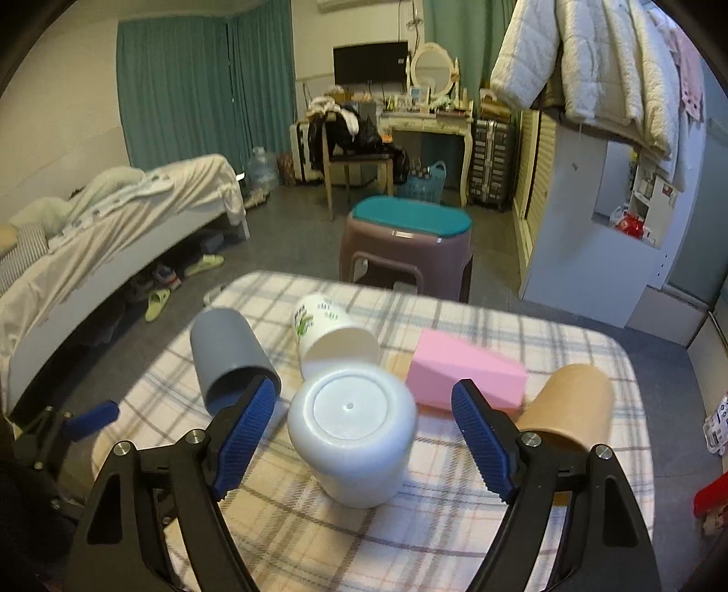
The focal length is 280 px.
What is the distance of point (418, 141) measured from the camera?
205.5 centimetres

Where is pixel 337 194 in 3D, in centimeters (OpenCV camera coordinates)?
(-22.5, -95.4, 228.1)

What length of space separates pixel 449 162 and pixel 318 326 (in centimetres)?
229.7

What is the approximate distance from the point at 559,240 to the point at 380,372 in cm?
108.3

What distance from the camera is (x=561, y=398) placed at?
0.489ft

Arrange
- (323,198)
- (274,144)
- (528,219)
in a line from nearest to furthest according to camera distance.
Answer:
(528,219) < (323,198) < (274,144)

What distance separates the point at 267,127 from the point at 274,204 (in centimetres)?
146.5

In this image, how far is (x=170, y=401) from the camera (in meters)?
0.24

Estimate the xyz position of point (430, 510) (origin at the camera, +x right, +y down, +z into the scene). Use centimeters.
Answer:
(4.9, 15.1, 16.3)

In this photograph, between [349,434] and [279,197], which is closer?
[349,434]

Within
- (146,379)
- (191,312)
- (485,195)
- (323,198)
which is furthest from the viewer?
(323,198)

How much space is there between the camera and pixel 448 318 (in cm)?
31.9

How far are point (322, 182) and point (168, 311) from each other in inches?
76.51

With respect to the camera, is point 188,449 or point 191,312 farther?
point 191,312

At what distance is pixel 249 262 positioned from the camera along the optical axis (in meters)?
1.46

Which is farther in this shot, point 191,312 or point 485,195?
point 485,195

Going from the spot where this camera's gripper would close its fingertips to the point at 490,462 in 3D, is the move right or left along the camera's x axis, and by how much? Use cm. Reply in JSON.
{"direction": "right", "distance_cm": 3.9}

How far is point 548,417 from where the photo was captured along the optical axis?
13.8 cm

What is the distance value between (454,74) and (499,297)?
1.92 m

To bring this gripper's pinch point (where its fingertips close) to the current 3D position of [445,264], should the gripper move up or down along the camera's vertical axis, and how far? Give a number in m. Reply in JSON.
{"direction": "up", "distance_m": 0.131}

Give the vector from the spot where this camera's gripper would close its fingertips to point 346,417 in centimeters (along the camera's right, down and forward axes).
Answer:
(-0.9, 1.6, -0.4)

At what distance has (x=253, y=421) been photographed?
3.48 inches

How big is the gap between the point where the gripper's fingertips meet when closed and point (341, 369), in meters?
0.02

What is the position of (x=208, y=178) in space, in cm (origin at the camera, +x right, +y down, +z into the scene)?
(-85.4, -69.8, 125.3)

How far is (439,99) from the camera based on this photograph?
174.6 cm

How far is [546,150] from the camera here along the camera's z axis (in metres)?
1.11

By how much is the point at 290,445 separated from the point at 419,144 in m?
2.44
